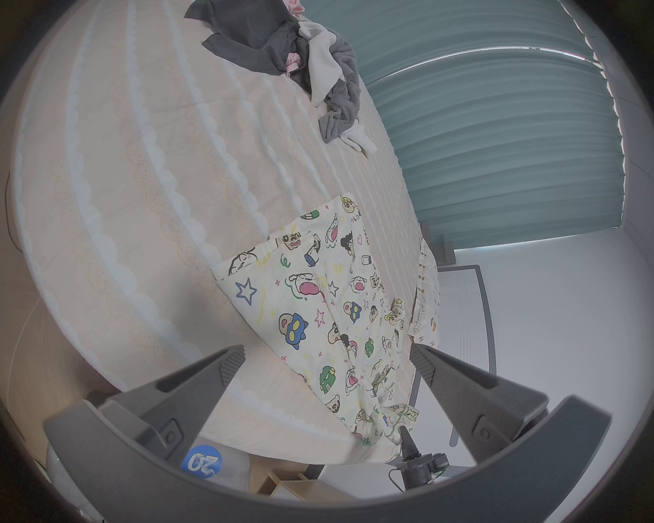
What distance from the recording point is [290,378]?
0.209m

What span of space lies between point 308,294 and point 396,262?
493mm

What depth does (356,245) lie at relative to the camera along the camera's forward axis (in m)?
0.379

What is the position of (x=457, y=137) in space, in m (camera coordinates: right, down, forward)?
(0.994, -0.936, 0.957)

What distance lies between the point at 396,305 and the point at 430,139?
1335mm

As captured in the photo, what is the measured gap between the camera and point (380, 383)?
1.356 ft

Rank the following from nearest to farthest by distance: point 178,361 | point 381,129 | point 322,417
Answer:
point 178,361, point 322,417, point 381,129

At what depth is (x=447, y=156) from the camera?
3.560 feet

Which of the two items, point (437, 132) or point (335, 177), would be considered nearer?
point (335, 177)

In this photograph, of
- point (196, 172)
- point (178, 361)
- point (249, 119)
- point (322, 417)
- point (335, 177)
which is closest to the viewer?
point (178, 361)

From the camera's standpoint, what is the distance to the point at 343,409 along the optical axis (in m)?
0.289

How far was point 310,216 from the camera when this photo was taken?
0.918ft

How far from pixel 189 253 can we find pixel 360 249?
32.5cm

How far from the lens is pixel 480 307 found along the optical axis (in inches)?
38.03

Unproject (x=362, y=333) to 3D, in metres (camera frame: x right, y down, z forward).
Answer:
(0.082, 0.158, 0.370)

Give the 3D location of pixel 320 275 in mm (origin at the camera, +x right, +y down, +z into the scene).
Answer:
(-9, 21, 276)

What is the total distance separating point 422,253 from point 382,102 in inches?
46.12

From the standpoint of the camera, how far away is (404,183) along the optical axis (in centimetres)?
107.9

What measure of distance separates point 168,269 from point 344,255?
0.273 meters

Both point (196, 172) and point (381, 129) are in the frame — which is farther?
point (381, 129)

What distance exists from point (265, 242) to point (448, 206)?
170.8cm

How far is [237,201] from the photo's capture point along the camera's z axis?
185mm
